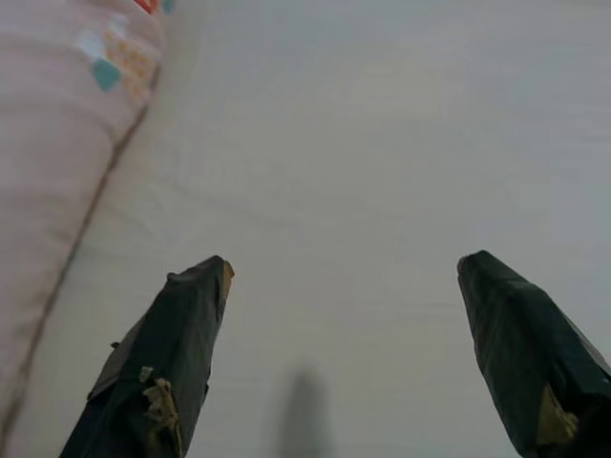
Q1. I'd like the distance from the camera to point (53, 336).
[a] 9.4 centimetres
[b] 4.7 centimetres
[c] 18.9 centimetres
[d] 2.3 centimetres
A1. c

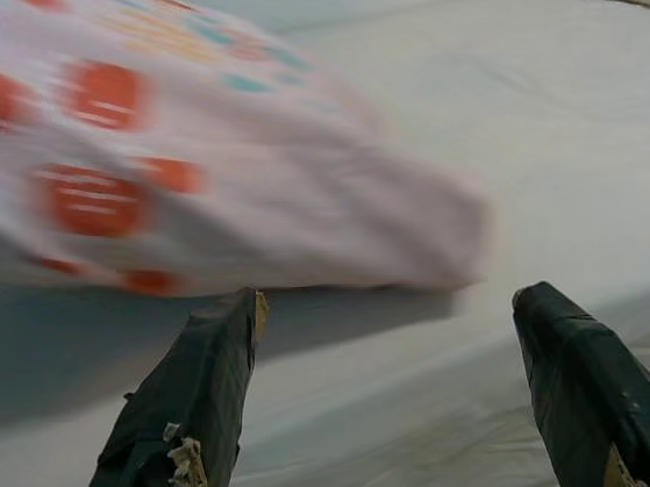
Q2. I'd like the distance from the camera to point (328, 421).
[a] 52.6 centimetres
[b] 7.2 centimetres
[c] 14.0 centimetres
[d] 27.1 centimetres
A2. d

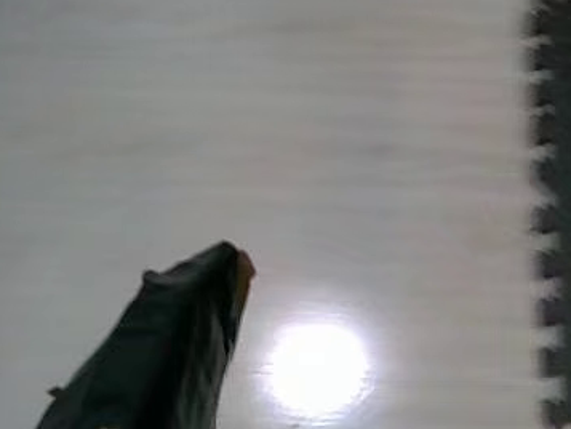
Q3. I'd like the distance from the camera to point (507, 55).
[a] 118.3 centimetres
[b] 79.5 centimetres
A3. b

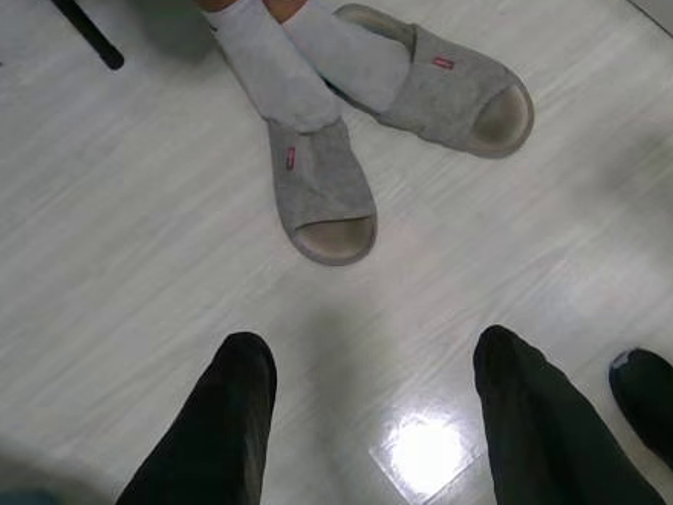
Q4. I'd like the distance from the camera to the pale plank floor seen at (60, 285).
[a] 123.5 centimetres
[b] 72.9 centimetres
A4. b

